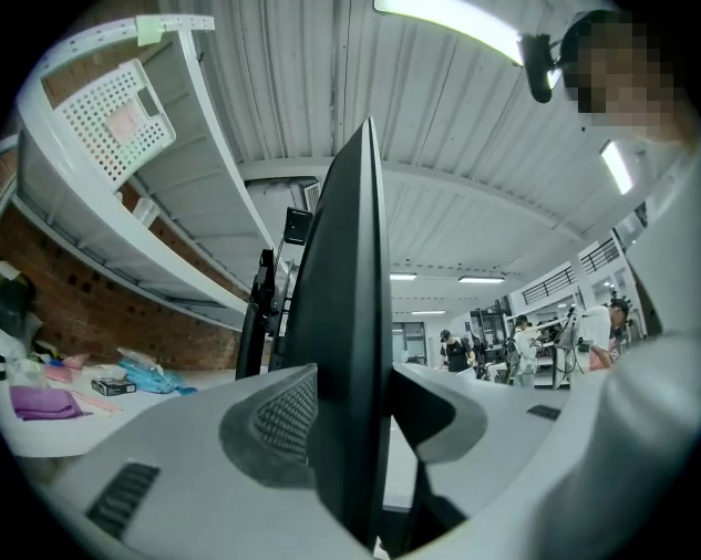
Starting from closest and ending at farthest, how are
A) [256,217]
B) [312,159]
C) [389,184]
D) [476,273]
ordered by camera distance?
[256,217] < [312,159] < [389,184] < [476,273]

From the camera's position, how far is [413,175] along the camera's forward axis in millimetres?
1321

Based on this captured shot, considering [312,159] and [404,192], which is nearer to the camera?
[312,159]

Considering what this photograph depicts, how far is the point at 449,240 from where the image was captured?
8.011 ft

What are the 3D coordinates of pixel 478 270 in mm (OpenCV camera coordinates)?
(2908, -219, 3239)

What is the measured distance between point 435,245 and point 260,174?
8.616ft

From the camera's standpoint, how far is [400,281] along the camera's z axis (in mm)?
3904

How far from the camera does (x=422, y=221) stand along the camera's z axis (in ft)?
7.009

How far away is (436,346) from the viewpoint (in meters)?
5.767

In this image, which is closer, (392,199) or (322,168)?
(322,168)

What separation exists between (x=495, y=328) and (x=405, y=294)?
218.83 inches

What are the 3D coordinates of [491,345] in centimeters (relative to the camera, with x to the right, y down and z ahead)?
(634.2, 296.3, 591.5)

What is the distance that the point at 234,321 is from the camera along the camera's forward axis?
45.63 inches

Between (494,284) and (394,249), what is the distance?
11.815 feet

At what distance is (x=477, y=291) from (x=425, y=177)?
4.663 metres

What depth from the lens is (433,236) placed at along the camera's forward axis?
238.7cm

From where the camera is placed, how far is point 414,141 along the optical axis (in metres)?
1.197

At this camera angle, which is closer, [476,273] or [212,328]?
[212,328]

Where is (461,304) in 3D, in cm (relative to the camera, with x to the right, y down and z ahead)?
(387.6, 86.8, 519.1)

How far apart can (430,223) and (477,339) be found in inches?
253.22

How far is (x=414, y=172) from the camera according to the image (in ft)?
4.399

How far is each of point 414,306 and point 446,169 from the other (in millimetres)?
4301

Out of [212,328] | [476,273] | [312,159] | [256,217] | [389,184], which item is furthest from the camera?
[476,273]
